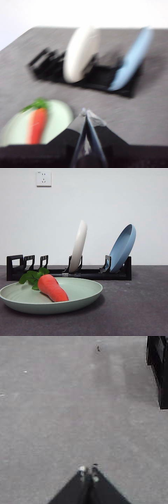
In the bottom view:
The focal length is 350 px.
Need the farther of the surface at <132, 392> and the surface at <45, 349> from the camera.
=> The surface at <45, 349> is more distant.
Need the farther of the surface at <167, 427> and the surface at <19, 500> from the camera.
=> The surface at <167, 427> is more distant.
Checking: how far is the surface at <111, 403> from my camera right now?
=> 39.6 cm.
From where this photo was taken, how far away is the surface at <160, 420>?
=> I'd say 36.5 cm.
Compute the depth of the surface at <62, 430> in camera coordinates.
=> That's 35.9 cm.
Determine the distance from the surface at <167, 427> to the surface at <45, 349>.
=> Looks like 24.4 cm.
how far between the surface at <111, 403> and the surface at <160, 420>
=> Around 6.0 cm.
